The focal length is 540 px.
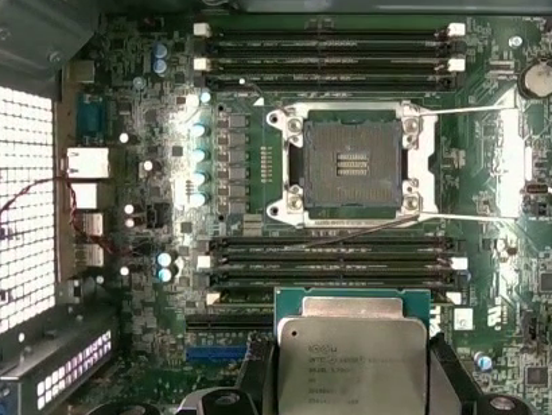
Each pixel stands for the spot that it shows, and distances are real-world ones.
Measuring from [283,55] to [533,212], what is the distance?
0.590ft

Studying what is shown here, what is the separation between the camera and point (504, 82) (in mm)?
310

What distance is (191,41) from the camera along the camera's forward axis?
12.80 inches

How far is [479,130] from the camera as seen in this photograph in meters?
0.313

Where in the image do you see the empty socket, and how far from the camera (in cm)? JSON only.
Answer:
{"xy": [353, 165], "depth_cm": 31.9}

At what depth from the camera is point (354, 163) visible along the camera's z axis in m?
0.319

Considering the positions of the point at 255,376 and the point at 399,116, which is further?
the point at 399,116

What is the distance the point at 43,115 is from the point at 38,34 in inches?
2.26

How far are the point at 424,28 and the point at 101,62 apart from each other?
195 mm

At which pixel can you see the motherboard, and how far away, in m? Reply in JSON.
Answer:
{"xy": [150, 181], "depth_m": 0.333}

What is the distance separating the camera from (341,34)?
0.313m

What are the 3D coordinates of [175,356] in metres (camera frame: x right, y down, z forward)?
(-0.061, 0.091, 0.340)

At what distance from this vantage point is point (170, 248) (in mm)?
335

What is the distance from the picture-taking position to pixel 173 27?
32.6cm

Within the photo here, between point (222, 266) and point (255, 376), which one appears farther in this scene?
point (222, 266)

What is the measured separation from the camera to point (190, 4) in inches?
12.19

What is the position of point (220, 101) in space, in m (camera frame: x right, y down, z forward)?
(-0.033, -0.065, 0.326)

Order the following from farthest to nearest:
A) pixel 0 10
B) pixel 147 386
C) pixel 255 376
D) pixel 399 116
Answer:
pixel 147 386, pixel 399 116, pixel 0 10, pixel 255 376

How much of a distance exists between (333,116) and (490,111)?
0.096 meters

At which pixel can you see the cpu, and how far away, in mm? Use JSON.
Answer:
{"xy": [350, 379], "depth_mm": 152}
